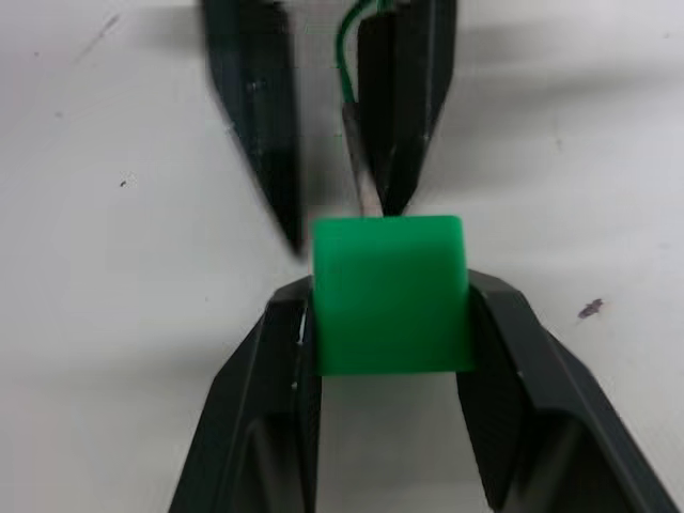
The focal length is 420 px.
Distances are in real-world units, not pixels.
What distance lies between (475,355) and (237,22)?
7.5 centimetres

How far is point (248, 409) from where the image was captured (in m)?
0.060

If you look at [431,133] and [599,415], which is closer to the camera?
[599,415]

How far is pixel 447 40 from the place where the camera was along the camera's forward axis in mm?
84

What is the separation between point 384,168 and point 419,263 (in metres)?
0.026

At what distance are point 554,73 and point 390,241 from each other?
0.260 ft

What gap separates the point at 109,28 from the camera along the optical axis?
0.119 m

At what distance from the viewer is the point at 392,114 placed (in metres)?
0.084

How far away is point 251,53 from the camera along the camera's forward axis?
0.078 m

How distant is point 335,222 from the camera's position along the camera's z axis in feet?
0.260

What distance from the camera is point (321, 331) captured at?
2.95 inches

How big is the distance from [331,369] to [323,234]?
0.025m

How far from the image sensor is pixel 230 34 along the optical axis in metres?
0.078

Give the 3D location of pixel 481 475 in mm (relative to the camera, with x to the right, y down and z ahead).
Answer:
(25, 40, 74)

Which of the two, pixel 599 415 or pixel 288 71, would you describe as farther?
pixel 288 71

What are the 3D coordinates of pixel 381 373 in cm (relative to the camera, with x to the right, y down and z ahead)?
(0.7, 2.2, 7.7)

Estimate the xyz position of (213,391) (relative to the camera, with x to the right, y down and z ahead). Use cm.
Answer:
(-2.0, 2.1, 6.4)

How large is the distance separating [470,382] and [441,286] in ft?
0.062

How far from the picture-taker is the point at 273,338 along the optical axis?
2.63 inches

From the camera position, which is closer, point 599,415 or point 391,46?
point 599,415
